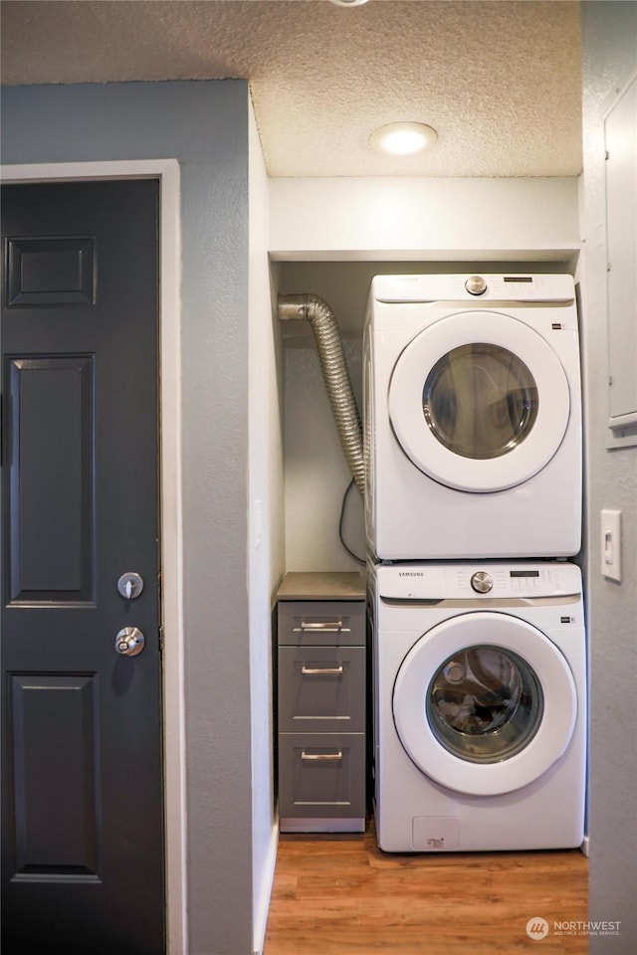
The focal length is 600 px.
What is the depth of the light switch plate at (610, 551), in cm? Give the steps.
Edge pixels: (610, 509), (610, 581)
Actual size ≈ 13.4 cm
Size in the image = 581 - 509 = 72 px
Distance from the camera = focal length · actual size / size in the image = 600 · 13.4 / 72 = 111.7 cm
